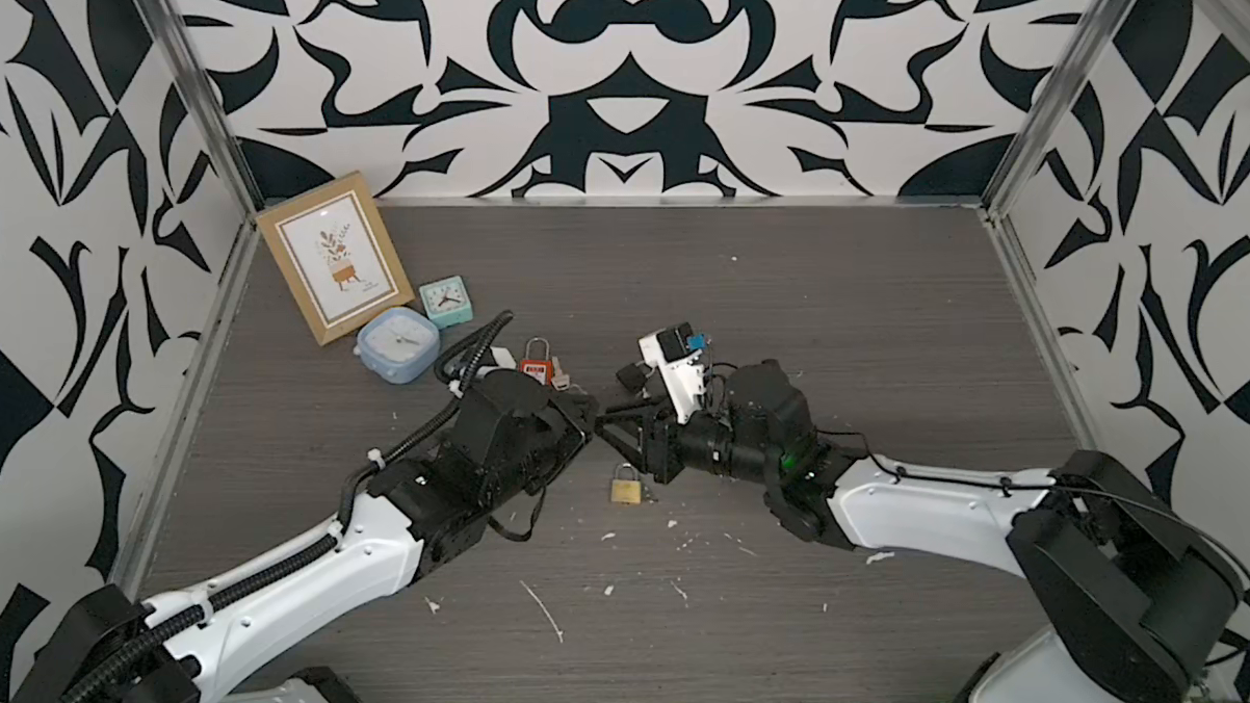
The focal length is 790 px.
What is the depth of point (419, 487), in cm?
61.0
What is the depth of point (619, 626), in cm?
84.9
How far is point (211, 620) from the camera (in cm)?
45.5
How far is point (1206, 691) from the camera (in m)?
0.850
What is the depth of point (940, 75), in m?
1.116
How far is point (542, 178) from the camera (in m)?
1.259
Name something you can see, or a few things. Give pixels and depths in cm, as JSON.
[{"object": "wooden picture frame", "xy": [340, 262], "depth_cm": 104.8}, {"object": "green square alarm clock", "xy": [447, 302], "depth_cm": 109.1}]
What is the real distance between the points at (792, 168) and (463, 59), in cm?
53.3
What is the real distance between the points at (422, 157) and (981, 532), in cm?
94.1
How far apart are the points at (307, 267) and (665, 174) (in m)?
0.561
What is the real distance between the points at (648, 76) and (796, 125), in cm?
24.2
